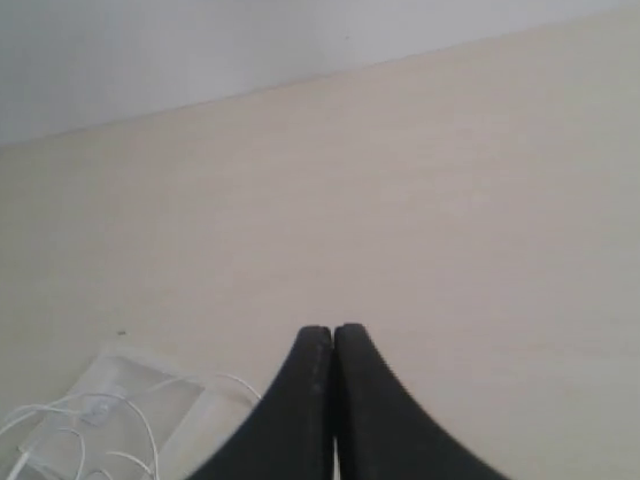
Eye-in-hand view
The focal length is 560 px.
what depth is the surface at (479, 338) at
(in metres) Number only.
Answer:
0.367
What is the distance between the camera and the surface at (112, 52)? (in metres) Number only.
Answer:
0.712
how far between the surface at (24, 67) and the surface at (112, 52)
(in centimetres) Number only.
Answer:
13.2
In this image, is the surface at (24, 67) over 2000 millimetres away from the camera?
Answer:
no
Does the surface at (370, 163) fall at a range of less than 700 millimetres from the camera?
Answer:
yes
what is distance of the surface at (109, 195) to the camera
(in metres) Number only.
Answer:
0.623
